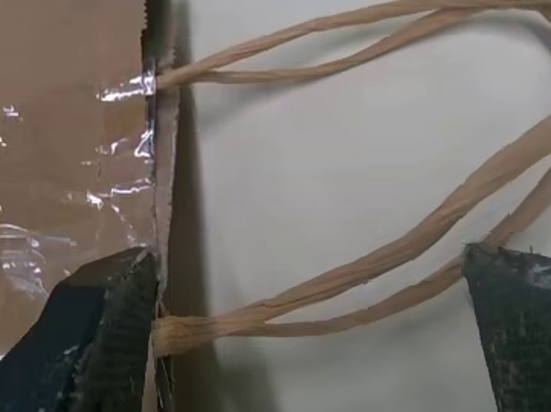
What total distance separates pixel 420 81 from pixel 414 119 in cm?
1.0

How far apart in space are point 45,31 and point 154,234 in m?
0.061

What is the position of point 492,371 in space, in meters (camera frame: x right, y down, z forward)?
(0.035, 0.026, 0.096)

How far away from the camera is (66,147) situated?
0.425 feet

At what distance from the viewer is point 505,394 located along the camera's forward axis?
9.0cm

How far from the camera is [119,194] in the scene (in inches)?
4.88

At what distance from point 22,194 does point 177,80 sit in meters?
0.046

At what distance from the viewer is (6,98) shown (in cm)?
13.6

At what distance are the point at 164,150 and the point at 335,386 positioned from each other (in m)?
0.061

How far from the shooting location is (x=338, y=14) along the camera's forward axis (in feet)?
0.492

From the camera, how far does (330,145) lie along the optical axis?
0.137 metres

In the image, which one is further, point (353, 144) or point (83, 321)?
point (353, 144)

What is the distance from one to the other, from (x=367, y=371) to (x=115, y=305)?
0.161 ft

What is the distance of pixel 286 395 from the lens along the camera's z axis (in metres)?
0.111

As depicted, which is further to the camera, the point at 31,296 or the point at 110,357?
the point at 31,296

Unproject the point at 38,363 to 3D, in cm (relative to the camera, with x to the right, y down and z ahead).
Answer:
(-2.7, 1.8, 6.7)

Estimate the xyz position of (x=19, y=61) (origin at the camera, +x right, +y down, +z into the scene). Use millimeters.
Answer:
(-60, -34, 139)

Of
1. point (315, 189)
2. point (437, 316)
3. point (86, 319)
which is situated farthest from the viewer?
point (315, 189)

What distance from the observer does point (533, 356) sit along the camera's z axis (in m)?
0.081

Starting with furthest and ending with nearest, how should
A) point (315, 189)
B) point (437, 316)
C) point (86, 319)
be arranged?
point (315, 189) > point (437, 316) > point (86, 319)

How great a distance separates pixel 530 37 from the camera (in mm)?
125

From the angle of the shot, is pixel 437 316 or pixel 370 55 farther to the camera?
pixel 370 55

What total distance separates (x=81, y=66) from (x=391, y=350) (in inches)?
3.63
